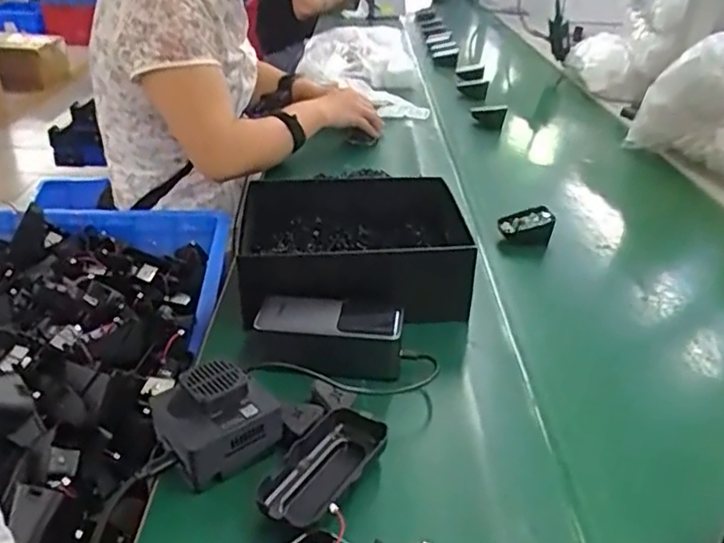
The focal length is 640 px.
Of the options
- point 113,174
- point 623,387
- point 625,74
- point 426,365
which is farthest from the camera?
point 625,74

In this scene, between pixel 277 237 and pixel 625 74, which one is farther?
pixel 625 74

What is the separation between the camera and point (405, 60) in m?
1.751

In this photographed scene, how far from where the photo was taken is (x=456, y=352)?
0.622 meters

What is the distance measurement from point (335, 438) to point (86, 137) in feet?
4.448

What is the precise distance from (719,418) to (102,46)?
120.2 centimetres

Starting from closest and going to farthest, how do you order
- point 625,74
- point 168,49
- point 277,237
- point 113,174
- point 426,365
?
point 426,365, point 277,237, point 168,49, point 113,174, point 625,74

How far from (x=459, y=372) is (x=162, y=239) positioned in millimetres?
553

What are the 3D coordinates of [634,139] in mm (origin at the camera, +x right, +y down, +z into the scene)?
(523, -252, 1221)

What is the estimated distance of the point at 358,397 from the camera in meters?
0.524

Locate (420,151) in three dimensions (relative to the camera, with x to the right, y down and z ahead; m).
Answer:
(0.114, -0.231, 1.231)

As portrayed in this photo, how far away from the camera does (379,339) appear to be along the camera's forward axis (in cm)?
55.0

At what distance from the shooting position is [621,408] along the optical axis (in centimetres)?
128.9

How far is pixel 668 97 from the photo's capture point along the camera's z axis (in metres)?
1.138

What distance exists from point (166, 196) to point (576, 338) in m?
0.826

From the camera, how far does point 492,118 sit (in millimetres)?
1389

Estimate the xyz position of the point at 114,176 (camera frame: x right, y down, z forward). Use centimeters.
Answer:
(-41.5, -15.9, 106.7)

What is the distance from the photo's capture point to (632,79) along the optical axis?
1.552 m

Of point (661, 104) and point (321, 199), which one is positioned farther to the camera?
point (661, 104)

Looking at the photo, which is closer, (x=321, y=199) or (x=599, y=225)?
(x=321, y=199)

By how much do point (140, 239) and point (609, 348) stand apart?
89.5 cm

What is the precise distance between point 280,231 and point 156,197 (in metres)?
0.400

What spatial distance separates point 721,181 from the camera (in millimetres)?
1159
